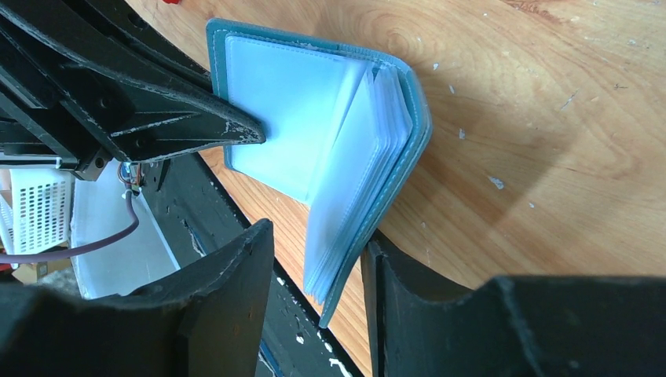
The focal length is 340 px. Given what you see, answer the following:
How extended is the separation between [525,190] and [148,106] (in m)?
0.183

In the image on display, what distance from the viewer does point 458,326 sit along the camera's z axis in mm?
47

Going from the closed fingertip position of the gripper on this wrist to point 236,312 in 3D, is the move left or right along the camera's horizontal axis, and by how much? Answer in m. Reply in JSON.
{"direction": "left", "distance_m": 0.021}

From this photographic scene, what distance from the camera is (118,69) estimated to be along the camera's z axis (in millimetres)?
147

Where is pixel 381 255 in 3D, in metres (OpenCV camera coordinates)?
(0.016, 0.021, 0.103)

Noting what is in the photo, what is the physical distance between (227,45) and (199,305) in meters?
0.120

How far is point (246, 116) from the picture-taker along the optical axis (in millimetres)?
176

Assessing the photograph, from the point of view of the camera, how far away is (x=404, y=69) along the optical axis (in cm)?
13.0

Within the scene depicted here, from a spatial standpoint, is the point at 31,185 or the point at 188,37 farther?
the point at 31,185

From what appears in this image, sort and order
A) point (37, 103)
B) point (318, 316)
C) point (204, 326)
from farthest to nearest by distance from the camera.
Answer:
point (318, 316) → point (37, 103) → point (204, 326)

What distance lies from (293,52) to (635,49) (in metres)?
0.123

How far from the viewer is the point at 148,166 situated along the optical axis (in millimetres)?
404

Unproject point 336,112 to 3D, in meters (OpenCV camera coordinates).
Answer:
(0.003, -0.035, 0.158)

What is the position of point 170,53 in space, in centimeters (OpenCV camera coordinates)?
(-8.0, -6.7, 16.7)

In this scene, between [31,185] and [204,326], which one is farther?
[31,185]

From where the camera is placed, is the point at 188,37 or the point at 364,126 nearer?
the point at 364,126

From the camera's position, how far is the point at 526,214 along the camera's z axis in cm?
13.5

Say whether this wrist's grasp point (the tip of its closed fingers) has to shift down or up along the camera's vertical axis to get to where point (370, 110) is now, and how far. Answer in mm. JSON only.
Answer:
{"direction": "up", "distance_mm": 45}

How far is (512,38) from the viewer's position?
5.30 inches

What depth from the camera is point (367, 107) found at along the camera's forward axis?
12.3 cm

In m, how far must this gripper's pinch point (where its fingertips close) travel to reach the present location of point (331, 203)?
0.012

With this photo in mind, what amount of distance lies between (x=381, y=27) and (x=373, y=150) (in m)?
0.102

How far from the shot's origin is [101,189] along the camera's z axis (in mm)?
579

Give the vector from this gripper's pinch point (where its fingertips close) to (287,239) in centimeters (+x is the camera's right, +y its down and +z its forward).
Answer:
(-2.5, 2.0, 9.3)

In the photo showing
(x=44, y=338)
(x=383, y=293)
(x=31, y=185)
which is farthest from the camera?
(x=31, y=185)

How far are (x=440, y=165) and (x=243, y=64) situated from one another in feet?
0.341

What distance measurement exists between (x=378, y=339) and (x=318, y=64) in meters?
0.112
